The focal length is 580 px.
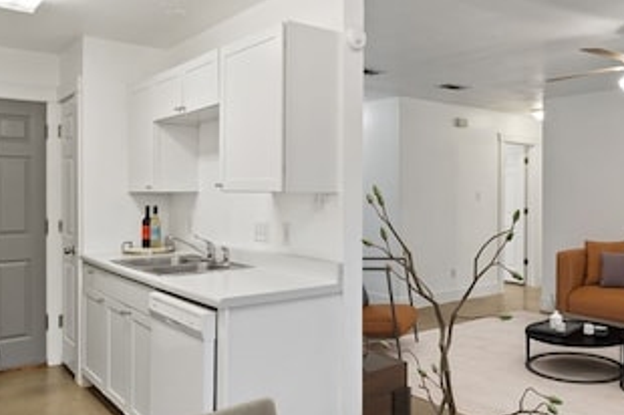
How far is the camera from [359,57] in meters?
2.96

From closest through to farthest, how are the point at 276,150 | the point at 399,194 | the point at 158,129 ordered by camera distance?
the point at 276,150 < the point at 158,129 < the point at 399,194

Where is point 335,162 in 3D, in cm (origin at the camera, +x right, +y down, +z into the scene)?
(12, -23, 294)

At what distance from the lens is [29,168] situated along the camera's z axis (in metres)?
4.67

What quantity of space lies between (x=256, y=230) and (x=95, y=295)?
1.26 m

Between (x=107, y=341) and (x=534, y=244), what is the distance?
6596mm

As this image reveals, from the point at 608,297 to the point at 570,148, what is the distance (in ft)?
6.50

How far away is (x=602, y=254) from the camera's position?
18.8ft

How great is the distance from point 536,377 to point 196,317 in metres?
2.85

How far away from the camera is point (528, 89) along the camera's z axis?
6.26 metres

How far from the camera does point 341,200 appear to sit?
290 cm

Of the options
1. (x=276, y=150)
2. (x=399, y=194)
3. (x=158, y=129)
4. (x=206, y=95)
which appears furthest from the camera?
(x=399, y=194)

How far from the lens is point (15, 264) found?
4597 mm

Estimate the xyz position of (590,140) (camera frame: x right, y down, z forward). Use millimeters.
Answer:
(3134, -752, 6418)

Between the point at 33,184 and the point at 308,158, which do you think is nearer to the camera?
the point at 308,158

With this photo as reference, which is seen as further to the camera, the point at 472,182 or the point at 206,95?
the point at 472,182

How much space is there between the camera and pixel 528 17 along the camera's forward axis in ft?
12.4

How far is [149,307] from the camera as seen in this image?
3030 mm

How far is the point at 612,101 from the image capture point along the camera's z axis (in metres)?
6.21

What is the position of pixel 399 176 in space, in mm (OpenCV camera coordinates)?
(1026, -357, 6706)

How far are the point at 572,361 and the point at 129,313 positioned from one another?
3.51m

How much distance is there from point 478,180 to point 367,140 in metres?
1.59

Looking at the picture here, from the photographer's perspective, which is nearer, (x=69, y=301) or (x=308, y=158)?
(x=308, y=158)
